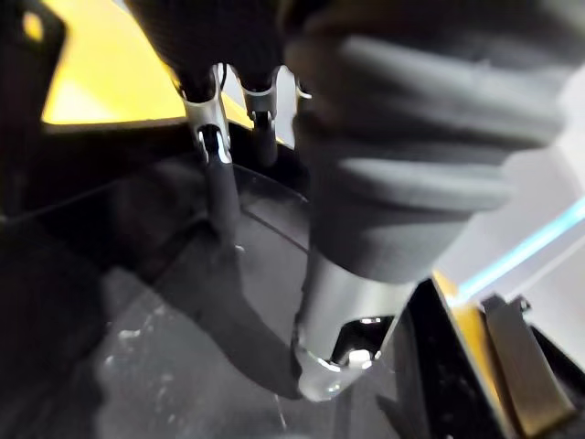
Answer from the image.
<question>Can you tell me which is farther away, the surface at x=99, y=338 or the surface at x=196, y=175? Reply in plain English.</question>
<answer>Between the surface at x=99, y=338 and the surface at x=196, y=175, the object deeper in the scene is the surface at x=196, y=175.</answer>
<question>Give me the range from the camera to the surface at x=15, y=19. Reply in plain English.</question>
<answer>Along the camera's viewing axis, the surface at x=15, y=19 is 97 mm out.</answer>
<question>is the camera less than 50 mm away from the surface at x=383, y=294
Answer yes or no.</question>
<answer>no</answer>
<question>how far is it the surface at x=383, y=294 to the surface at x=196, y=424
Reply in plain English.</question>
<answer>The actual distance between the surface at x=383, y=294 and the surface at x=196, y=424 is close to 103 mm.</answer>
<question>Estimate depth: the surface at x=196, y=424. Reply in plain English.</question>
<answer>The estimated depth of the surface at x=196, y=424 from the camera is 116 mm.</answer>
